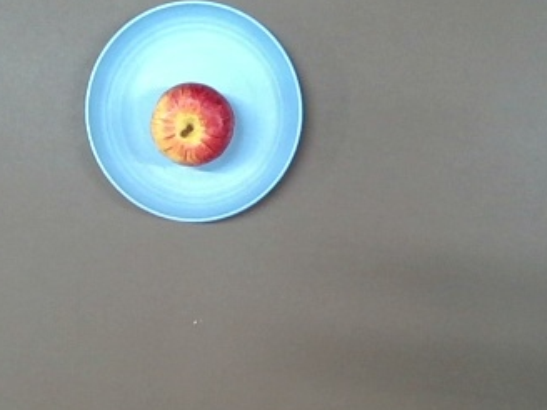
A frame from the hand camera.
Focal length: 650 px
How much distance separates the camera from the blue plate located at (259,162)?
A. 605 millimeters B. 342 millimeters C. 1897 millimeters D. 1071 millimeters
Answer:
A
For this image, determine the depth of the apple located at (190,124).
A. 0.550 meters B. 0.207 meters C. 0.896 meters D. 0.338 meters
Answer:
A
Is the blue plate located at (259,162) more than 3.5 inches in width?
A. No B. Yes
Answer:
B
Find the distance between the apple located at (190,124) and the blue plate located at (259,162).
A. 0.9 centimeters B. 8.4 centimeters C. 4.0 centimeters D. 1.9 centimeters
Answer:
B
